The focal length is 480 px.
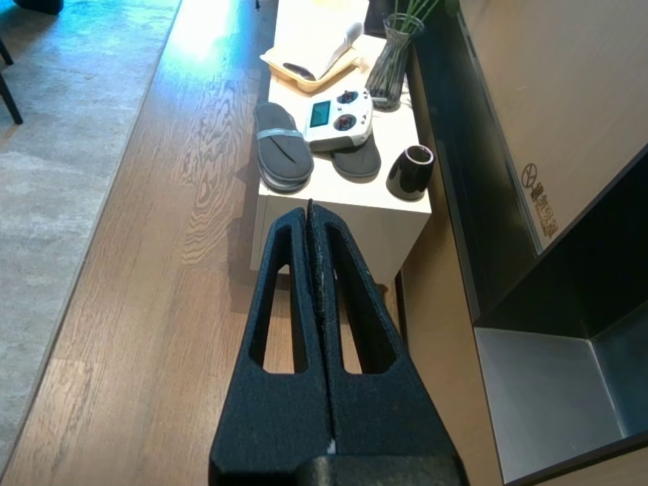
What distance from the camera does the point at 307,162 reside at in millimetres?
1062

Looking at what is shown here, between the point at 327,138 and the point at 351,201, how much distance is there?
15.9cm

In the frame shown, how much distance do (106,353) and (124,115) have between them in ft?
3.061

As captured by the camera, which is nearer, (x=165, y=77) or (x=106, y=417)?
(x=106, y=417)

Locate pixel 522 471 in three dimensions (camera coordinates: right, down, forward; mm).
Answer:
(307, 357, 773)

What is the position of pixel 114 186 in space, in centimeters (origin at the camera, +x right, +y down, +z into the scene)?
(-68.8, -18.6, 145.9)

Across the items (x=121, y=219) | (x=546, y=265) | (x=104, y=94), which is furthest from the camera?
(x=104, y=94)

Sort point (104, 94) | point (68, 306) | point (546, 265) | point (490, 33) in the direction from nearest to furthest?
point (546, 265)
point (490, 33)
point (68, 306)
point (104, 94)

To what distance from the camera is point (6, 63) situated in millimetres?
1694

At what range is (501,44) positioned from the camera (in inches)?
38.85

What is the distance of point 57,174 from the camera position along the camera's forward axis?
1.436m

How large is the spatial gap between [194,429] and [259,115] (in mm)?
776

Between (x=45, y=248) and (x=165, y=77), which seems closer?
(x=45, y=248)

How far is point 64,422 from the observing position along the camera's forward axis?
1027 mm

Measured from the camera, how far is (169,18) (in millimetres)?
2077

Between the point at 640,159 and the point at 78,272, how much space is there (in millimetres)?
1270

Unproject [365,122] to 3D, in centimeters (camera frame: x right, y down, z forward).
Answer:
(9.0, -28.3, 111.1)

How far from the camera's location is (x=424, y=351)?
1.178 meters

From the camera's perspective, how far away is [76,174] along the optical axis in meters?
1.453

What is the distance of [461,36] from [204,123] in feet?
3.135

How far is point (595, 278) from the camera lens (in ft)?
2.769

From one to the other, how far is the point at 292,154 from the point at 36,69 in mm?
1322

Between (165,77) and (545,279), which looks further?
(165,77)
